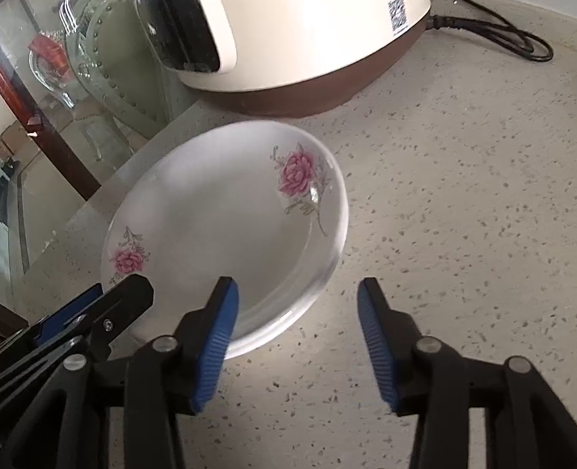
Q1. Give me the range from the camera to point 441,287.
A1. Roughly 5.4 inches

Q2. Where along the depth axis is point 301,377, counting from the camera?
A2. Roughly 5.3 inches

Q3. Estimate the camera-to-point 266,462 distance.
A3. Roughly 4.5 inches

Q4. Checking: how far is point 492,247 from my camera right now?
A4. Roughly 5.4 inches

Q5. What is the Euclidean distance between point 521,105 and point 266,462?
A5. Roughly 11.2 inches

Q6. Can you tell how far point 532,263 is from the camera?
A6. Roughly 4.9 inches

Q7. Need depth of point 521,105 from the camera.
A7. Roughly 7.2 inches

